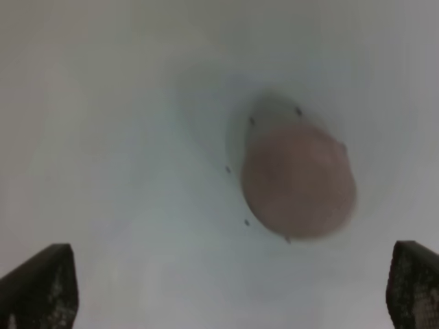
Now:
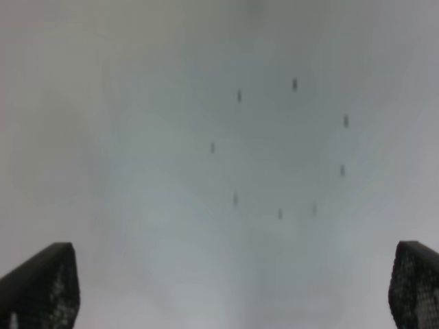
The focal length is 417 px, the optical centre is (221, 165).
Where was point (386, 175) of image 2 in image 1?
[378, 203]
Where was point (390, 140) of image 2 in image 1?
[380, 171]
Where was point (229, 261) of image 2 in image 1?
[236, 286]
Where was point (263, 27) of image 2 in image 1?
[270, 73]
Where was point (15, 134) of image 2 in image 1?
[51, 159]
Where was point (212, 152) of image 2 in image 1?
[224, 179]
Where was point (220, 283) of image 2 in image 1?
[227, 309]
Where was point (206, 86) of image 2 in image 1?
[221, 121]
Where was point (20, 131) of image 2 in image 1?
[56, 157]
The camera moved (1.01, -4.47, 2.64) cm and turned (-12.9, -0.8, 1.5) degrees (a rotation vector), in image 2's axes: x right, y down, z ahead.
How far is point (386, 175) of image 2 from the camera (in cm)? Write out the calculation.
Same point in image 1: (378, 203)
Lens distortion: small
Without the rotation = (378, 203) rotated by (12.9, 0.8, -1.5) degrees = (385, 104)
Parallax in y = 104 - 175 = -71 px
Pixels from centre = 104 - 165 = -61 px
Depth = (focal length * move down - pixels from centre * move ahead) / parallax = (417 * (-4.47) - (-61) * 2.64) / (-71) = (-1863.99 - (-161.04)) / (-71) = -1702.95 / (-71) = 24.0 cm
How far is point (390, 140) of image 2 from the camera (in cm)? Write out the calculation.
Same point in image 1: (380, 171)
Lens distortion: small
Without the rotation = (380, 171) rotated by (12.9, 0.8, -1.5) degrees = (389, 71)
Parallax in y = 71 - 140 = -69 px
Pixels from centre = 71 - 165 = -94 px
Depth = (focal length * move down - pixels from centre * move ahead) / parallax = (417 * (-4.47) - (-94) * 2.64) / (-69) = (-1863.99 - (-248.16)) / (-69) = -1615.83 / (-69) = 23.4 cm
